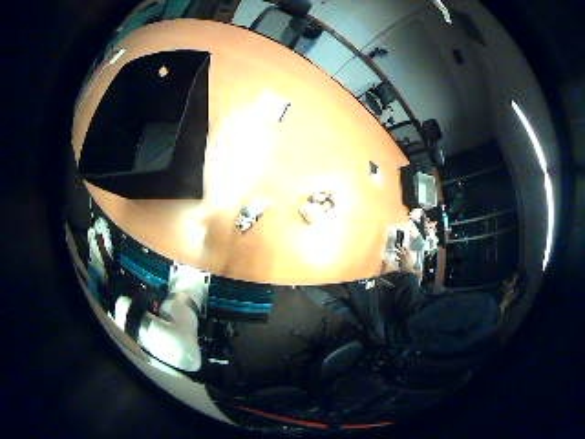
<question>Need depth of the orange table located at (x=275, y=136) from the camera. A rough figure will do.</question>
<answer>Around 56 cm.</answer>
<question>How far is point (x=361, y=101) from me, looking through this camera? A rough figure will do.</question>
<answer>Around 250 cm.</answer>
<question>Looking at this photo, what's the depth of point (x=335, y=242)? A rough figure will do.</question>
<answer>Around 60 cm.</answer>
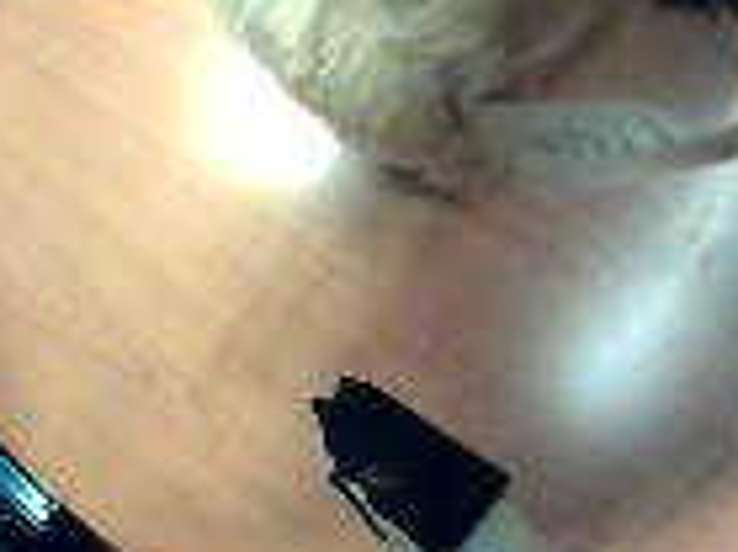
<question>Need depth of the wooden table located at (x=241, y=379) from the camera. A rough figure will do.</question>
<answer>Around 13 cm.</answer>
<question>How far is point (x=618, y=315) from me, looking through this camera? A rough figure will do.</question>
<answer>Around 11 cm.</answer>
<question>Looking at this photo, what's the depth of point (x=554, y=395)? A rough figure will do.</question>
<answer>Around 12 cm.</answer>
